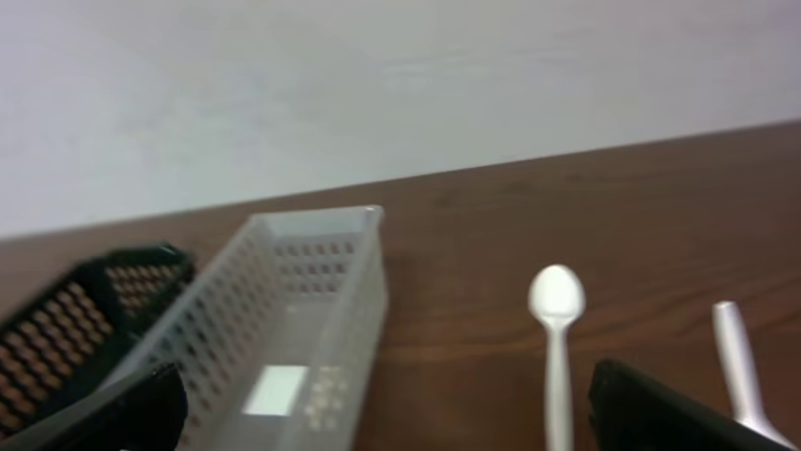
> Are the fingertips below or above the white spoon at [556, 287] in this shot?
The fingertips appear below the white spoon at [556, 287] in the shot.
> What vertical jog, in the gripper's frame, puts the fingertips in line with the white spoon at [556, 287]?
You'd move 4.4 in down.
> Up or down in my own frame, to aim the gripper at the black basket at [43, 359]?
You'd move down.
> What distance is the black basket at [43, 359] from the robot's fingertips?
The black basket at [43, 359] is 15.6 in away.
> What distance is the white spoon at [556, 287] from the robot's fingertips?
The white spoon at [556, 287] is 11.6 in away.
